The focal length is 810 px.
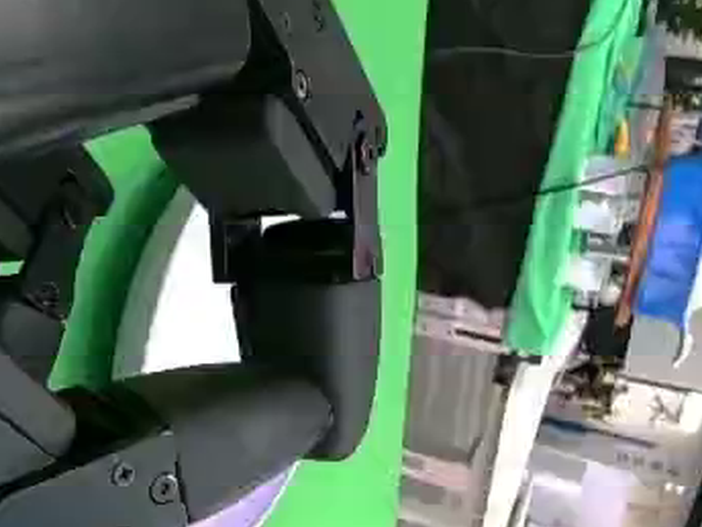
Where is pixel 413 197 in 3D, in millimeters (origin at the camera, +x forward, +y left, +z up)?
(646, -47, 52)

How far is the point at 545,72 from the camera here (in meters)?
1.045

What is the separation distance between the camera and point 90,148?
9.84 inches

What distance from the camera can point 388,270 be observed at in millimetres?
616

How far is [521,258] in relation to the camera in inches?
44.38

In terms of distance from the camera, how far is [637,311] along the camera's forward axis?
1.230 m

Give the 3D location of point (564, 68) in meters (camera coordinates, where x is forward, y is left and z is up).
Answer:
(1.035, -0.261, 0.241)

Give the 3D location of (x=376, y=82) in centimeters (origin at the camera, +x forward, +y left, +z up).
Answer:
(50.8, -1.5, 11.2)

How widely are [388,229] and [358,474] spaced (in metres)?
0.207

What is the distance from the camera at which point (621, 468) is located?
18.909ft

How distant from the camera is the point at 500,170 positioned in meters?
1.097

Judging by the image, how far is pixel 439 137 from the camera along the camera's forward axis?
1.116 metres

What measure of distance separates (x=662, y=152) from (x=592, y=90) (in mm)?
292

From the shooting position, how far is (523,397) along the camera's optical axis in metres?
1.426

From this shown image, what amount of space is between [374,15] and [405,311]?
0.923ft

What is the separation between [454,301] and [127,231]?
3.114ft
